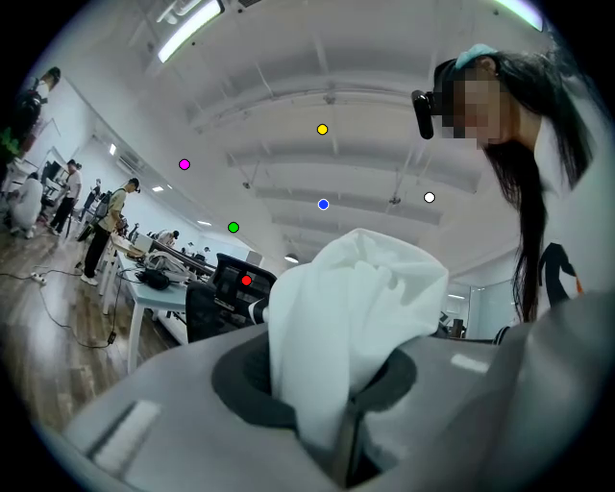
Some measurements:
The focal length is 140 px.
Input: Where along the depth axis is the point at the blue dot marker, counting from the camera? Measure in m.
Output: 3.97
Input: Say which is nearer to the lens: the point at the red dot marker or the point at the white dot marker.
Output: point at the red dot marker
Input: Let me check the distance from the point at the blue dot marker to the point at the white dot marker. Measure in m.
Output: 2.64
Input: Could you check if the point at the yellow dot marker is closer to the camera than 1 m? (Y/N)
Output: N
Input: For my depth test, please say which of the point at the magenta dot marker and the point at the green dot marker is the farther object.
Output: point at the green dot marker
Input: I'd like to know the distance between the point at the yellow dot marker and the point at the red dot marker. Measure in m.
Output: 2.60
